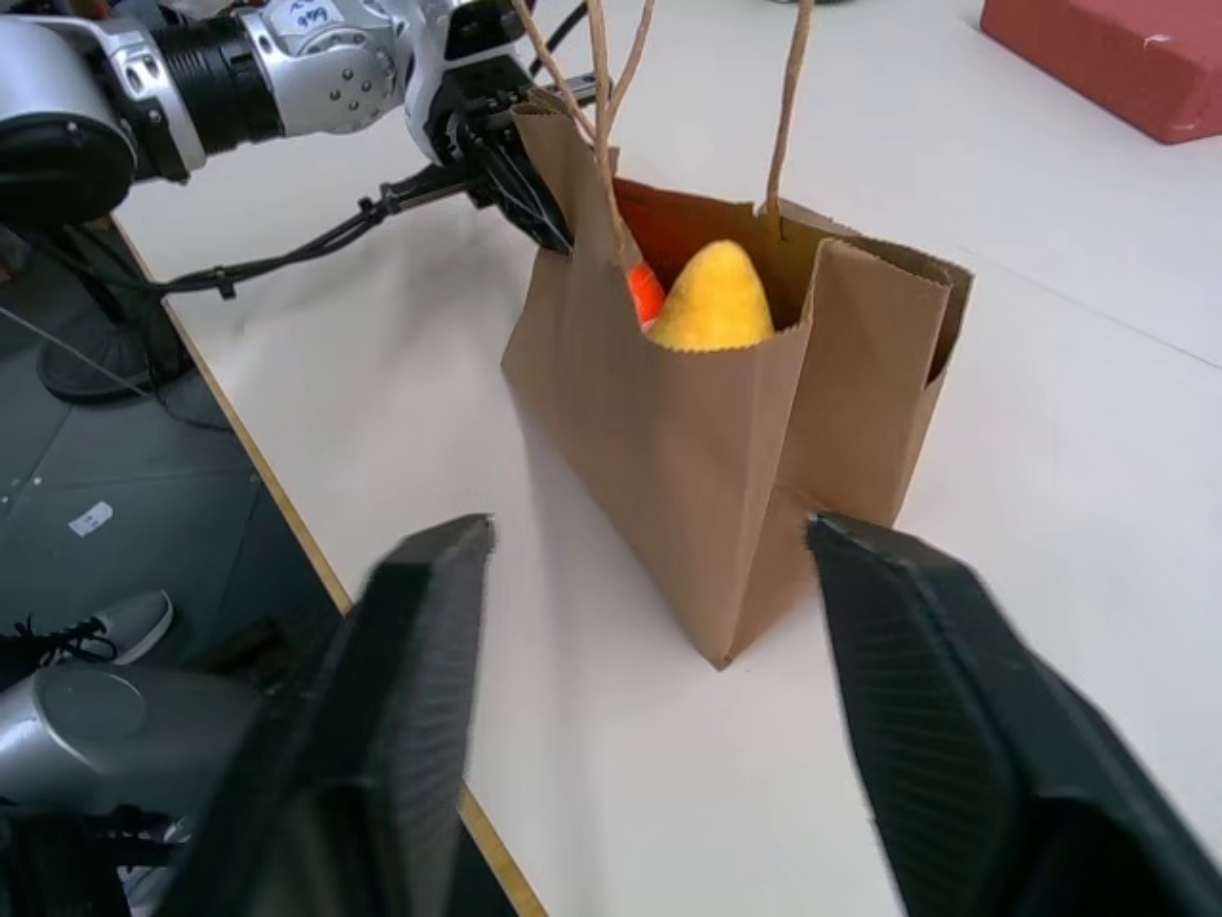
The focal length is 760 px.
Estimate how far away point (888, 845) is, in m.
0.077
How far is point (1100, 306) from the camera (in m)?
0.392
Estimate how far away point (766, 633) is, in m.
0.270
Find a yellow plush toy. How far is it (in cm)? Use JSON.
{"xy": [709, 298], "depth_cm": 24.4}
